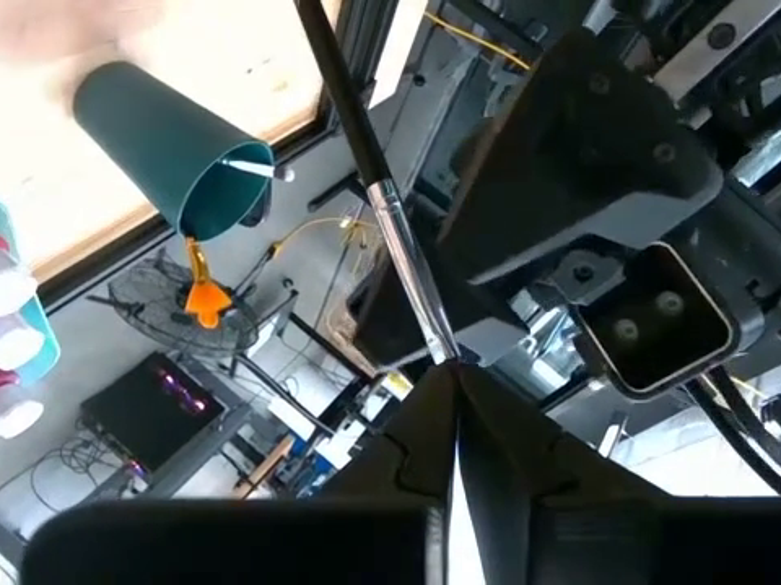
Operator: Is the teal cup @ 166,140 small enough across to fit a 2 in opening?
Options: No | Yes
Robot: No
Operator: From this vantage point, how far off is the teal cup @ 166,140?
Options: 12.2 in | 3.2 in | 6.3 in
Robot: 12.2 in
